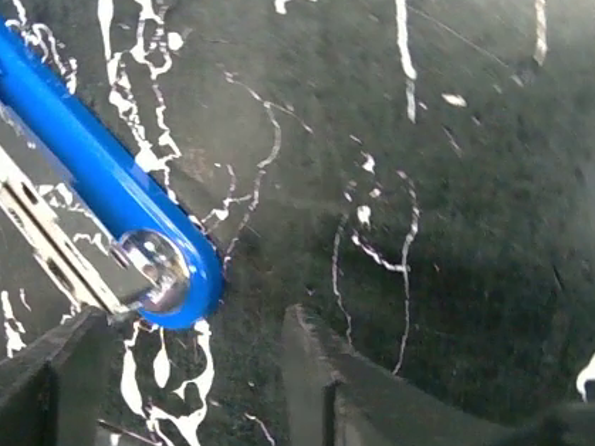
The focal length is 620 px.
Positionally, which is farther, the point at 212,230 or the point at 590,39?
the point at 212,230

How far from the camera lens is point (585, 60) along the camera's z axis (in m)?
0.136

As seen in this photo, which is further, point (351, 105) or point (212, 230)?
point (212, 230)

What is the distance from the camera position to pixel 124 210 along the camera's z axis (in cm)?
19.0

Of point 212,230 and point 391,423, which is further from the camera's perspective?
point 212,230

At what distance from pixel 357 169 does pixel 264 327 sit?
5.8cm

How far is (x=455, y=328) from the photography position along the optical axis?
163 mm

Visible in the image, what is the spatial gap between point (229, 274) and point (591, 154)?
0.335 ft

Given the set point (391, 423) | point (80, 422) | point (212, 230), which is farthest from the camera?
point (212, 230)

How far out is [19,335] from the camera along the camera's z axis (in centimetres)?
24.5

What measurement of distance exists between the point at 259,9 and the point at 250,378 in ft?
0.365

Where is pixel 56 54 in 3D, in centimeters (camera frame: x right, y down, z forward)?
(-8.0, -5.5, 19.6)

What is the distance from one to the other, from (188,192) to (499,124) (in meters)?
0.090

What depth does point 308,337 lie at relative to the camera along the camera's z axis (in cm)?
11.9

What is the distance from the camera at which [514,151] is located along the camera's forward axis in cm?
14.6

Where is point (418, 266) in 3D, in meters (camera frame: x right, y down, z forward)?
(0.030, 0.011, 0.163)

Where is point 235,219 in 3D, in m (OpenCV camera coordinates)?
(-0.019, -0.001, 0.183)

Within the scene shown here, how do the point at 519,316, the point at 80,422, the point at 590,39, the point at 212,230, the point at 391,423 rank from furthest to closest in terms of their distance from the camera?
the point at 212,230
the point at 519,316
the point at 590,39
the point at 80,422
the point at 391,423

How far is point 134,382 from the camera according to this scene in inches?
8.70

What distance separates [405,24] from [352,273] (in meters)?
0.065

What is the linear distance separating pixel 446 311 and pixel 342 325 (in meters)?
0.030

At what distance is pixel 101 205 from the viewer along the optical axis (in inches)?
7.63

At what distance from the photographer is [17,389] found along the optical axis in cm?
8.7
